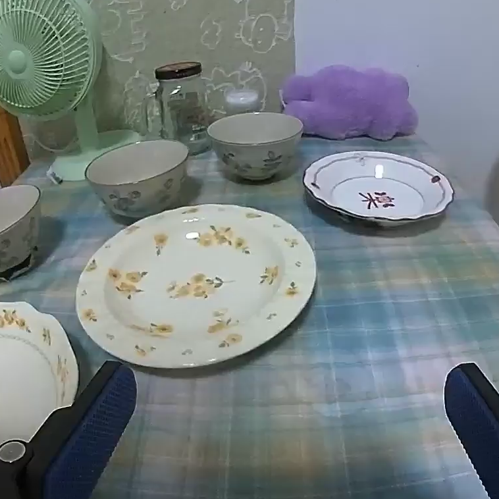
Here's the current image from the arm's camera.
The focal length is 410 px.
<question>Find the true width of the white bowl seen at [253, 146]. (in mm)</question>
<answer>102 mm</answer>
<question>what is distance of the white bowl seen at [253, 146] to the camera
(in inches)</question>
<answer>18.2 in</answer>
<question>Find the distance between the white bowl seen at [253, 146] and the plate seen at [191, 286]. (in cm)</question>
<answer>19.3 cm</answer>
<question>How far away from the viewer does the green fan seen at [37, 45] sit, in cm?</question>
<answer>40.0 cm</answer>
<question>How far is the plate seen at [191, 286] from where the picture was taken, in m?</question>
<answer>0.358 m</answer>
